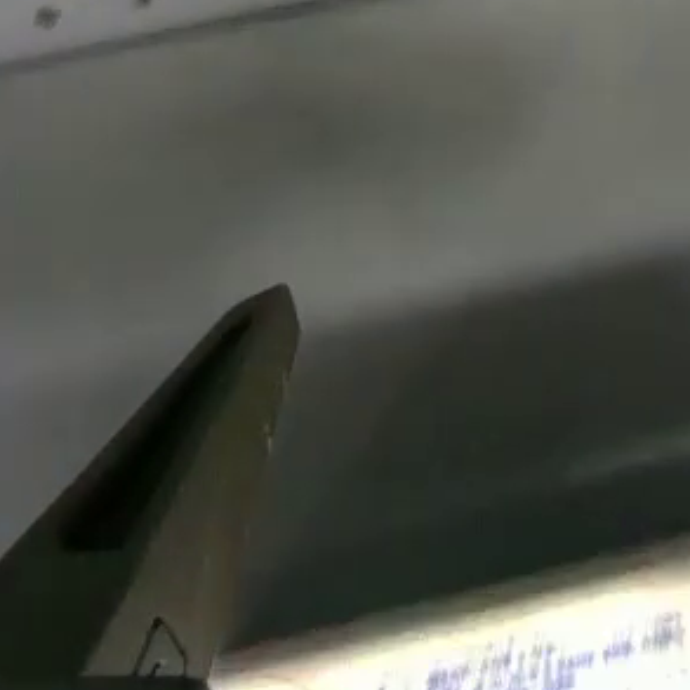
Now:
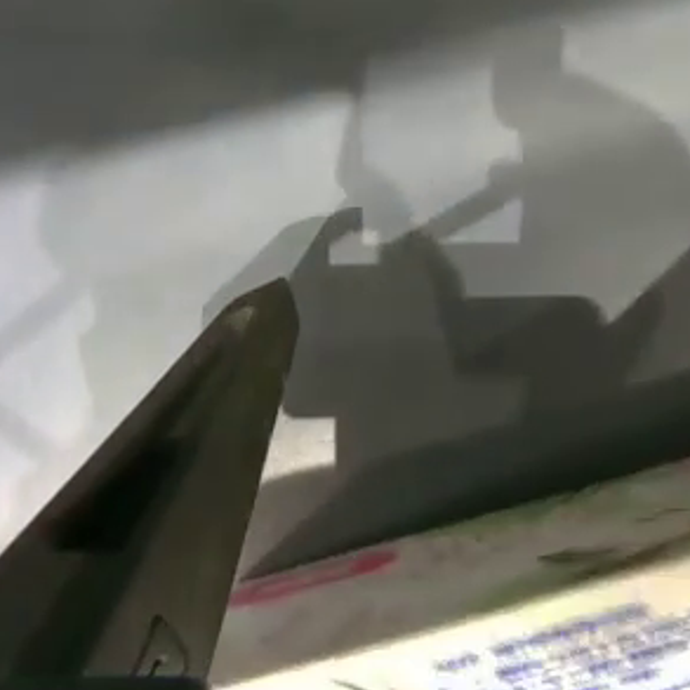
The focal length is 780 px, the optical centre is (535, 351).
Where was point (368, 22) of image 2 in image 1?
[290, 541]
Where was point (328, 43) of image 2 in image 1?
[252, 561]
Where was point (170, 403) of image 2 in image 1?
on the gripper
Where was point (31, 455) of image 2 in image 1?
out of view
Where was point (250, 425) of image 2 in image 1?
on the gripper
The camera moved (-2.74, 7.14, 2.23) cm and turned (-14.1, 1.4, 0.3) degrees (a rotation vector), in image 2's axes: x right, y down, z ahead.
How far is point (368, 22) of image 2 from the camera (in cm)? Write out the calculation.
Match in image 1: (290, 541)
Lens distortion: small
Without the rotation = (290, 541) rotated by (14.1, -1.4, -0.3) degrees = (277, 347)
Shift in y = 347 - 22 = 325 px
Pixels from centre = 347 - 351 = -4 px
Depth = (focal length · move down - pixels from centre · move ahead) / shift = (780 · 7.14 - (-4) · 2.23) / 325 = (5569.2 - (-8.92)) / 325 = 5578.12 / 325 = 17.2 cm
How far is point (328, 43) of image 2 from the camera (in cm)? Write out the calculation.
Match in image 1: (252, 561)
Lens distortion: small
Without the rotation = (252, 561) rotated by (14.1, -1.4, -0.3) degrees = (241, 367)
Shift in y = 367 - 43 = 324 px
Pixels from centre = 367 - 351 = 16 px
Depth = (focal length · move down - pixels from centre · move ahead) / shift = (780 · 7.14 - 16 · 2.23) / 324 = (5569.2 - 35.68) / 324 = 5533.52 / 324 = 17.1 cm
